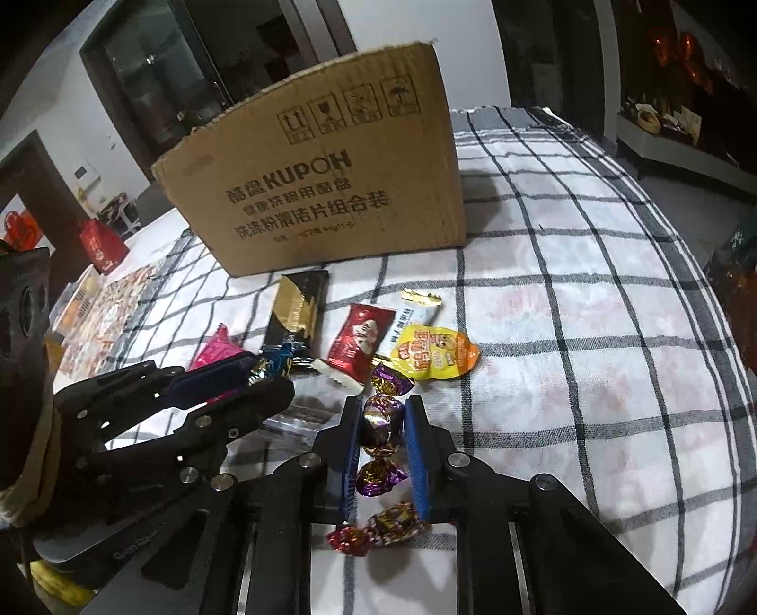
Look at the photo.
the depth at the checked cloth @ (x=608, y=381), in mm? 126 mm
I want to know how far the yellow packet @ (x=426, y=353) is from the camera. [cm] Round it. 15 cm
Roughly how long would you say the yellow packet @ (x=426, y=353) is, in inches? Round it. 2 in
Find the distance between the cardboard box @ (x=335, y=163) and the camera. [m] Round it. 0.16 m
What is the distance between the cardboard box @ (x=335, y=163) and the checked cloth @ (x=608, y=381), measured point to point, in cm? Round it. 21 cm
